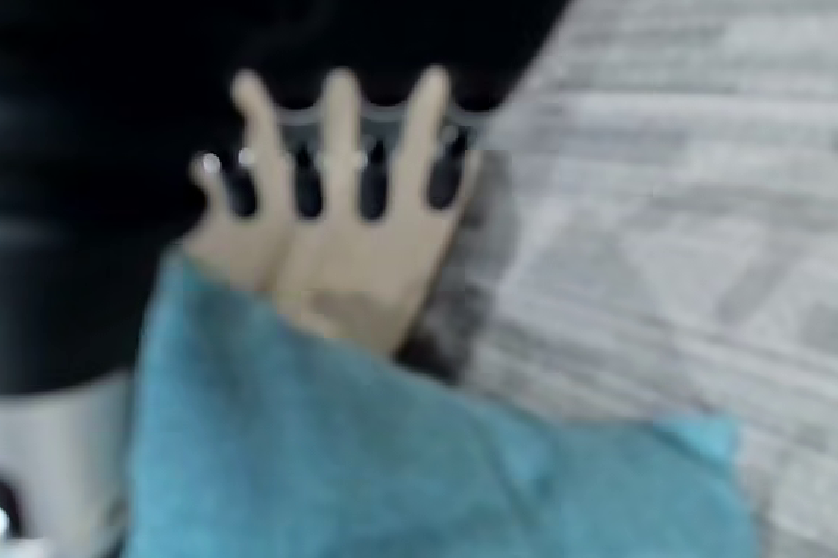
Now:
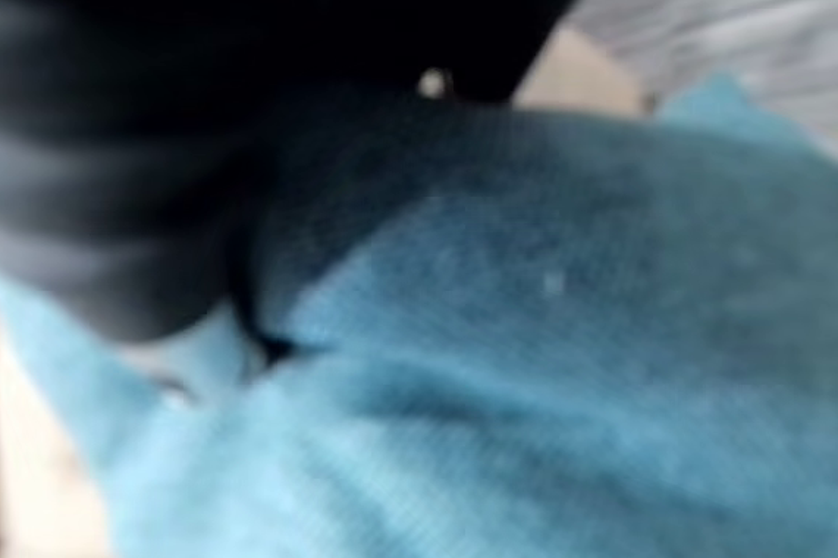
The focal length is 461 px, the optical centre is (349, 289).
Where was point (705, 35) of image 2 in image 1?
[573, 101]
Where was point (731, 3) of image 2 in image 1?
[612, 70]
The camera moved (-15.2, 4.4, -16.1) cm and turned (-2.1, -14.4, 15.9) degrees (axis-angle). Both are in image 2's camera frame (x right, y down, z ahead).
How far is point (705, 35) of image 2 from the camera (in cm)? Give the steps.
Same point in image 1: (573, 101)
Lens distortion: small
Corrected for the turn = (573, 101) rotated by (2.1, 14.4, -15.9) degrees = (665, -33)
Shift in y = -33 - 35 = -68 px
Pixels from centre = -33 - 289 = -322 px
Depth = (focal length * move down - pixels from centre * move ahead) / shift = (461 * 4.4 - (-322) * (-16.1)) / (-68) = (2028.4 - 5184.2) / (-68) = -3155.8 / (-68) = 46.4 cm
